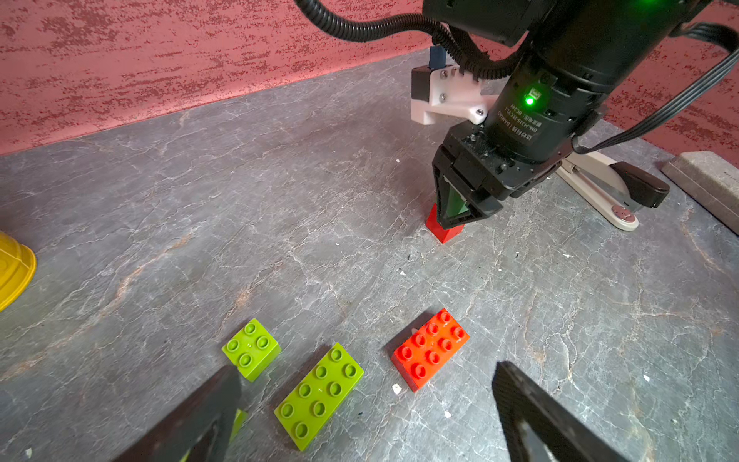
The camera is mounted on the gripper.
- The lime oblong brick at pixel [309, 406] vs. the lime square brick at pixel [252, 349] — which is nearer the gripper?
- The lime oblong brick.
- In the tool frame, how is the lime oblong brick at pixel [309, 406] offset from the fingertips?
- Left by 4.2 cm / down by 10.6 cm / forward by 5.2 cm.
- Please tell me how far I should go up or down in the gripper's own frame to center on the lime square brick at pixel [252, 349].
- Down by 8.7 cm.
